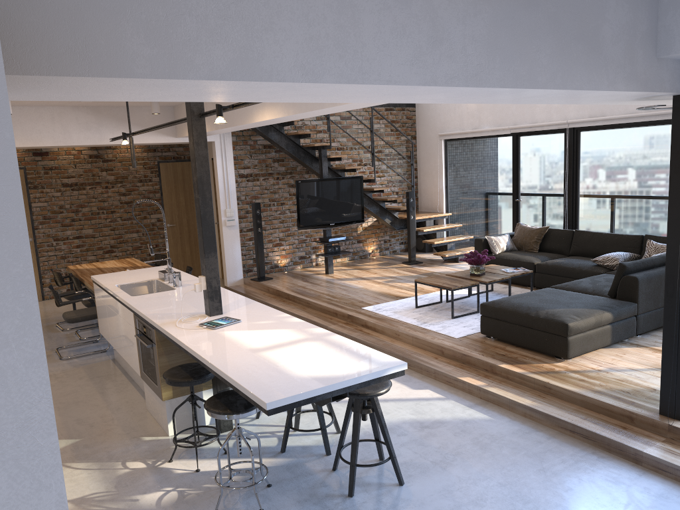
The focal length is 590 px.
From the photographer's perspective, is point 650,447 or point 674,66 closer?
point 674,66

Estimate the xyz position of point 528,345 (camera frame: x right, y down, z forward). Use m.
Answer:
(1.68, 0.73, 5.25)

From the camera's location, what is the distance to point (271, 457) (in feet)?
13.2

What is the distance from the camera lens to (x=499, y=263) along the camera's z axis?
804 cm

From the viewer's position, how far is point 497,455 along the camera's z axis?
3897 millimetres

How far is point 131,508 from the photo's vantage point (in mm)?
3509

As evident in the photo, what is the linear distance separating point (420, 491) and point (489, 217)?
273 inches

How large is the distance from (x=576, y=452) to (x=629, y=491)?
490 millimetres

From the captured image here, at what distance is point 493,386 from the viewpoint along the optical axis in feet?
15.7

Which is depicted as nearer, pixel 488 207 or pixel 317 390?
pixel 317 390

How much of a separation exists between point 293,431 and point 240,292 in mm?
4701

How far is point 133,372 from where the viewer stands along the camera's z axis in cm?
563

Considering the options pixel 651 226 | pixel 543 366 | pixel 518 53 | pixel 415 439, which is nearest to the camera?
pixel 518 53

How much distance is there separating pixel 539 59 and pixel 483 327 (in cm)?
338

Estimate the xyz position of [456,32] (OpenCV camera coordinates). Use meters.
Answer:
(0.48, -0.96, 2.45)

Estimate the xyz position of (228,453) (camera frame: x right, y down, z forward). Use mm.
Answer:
(-682, 1164, 3611)

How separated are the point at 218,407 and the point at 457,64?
7.21 feet

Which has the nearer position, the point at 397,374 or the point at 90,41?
the point at 90,41

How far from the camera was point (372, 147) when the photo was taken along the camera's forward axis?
9299 mm

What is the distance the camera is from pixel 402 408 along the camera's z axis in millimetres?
4707

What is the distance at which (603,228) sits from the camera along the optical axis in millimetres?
8093

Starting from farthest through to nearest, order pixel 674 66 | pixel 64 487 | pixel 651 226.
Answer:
pixel 651 226 > pixel 674 66 > pixel 64 487

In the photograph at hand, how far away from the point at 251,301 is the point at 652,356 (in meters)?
3.39
